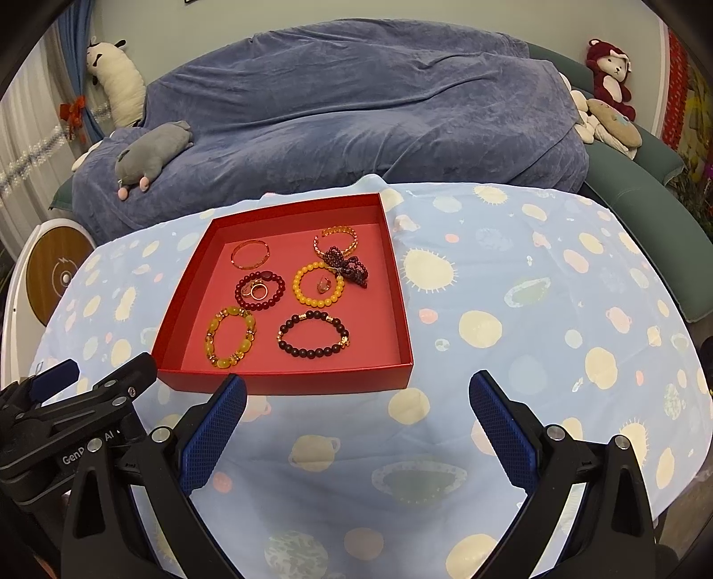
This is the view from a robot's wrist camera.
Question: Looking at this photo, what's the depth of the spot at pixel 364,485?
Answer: 17.8 centimeters

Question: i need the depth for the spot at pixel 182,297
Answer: 27.0 centimeters

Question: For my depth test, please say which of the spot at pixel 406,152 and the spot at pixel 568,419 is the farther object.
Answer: the spot at pixel 406,152

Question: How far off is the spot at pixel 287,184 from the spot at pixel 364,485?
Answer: 84.7 centimeters

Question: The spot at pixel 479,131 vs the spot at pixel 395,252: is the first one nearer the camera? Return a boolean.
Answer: false

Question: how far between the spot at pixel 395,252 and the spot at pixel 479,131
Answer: 77.6 centimeters

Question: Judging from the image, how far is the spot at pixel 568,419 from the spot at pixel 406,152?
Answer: 81.9 centimeters

